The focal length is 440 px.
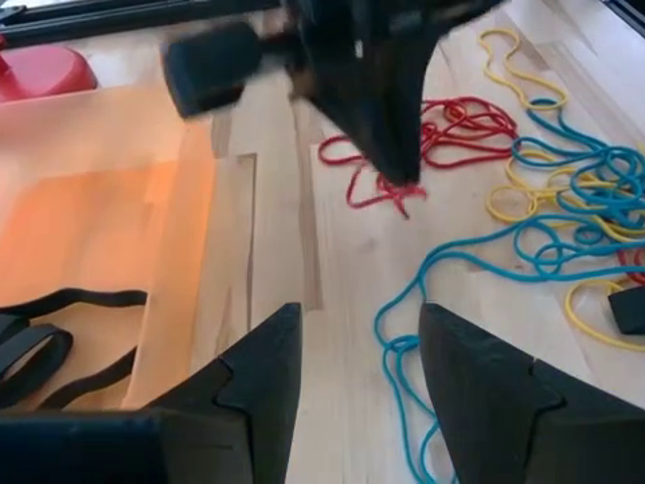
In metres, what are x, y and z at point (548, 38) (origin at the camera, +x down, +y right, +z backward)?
(-0.195, 0.217, -0.416)

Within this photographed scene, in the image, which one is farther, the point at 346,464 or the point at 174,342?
the point at 174,342

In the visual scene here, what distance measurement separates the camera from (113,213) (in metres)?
0.326

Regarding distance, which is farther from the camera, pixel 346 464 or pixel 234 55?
pixel 346 464

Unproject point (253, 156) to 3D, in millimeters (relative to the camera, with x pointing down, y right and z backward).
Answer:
(-69, -56, -352)

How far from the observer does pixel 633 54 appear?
38.4 centimetres

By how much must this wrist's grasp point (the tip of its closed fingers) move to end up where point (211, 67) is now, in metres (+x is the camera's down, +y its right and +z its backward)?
(-0.087, -0.053, -0.058)

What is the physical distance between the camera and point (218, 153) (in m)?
0.361

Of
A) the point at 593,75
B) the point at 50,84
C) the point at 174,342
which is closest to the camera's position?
the point at 174,342

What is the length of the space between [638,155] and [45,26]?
0.645 metres

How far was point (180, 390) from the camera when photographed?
6.3 cm

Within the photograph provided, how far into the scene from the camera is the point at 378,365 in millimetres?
227

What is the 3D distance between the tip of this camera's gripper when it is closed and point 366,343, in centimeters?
13.2

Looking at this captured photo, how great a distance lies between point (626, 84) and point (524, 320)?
0.255 meters

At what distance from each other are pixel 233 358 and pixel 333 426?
0.505 feet

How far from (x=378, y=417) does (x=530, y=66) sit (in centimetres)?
34.0

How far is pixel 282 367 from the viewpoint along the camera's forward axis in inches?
2.99

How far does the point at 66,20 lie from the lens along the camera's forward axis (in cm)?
54.0

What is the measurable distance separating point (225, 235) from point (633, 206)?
25.5cm

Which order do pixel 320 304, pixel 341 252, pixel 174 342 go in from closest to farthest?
pixel 174 342 < pixel 320 304 < pixel 341 252

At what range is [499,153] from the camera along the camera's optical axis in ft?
1.053

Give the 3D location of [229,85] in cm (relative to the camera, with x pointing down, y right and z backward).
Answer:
(-6.2, -3.7, -17.3)

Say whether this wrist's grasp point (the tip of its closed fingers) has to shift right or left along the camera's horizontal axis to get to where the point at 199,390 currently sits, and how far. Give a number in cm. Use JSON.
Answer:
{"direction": "left", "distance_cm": 2.8}

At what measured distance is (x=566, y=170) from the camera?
0.980 ft

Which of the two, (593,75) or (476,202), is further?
(593,75)

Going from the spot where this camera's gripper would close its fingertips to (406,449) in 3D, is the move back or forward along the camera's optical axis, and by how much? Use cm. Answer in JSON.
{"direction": "forward", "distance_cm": 8.9}

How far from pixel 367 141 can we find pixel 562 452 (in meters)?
0.180
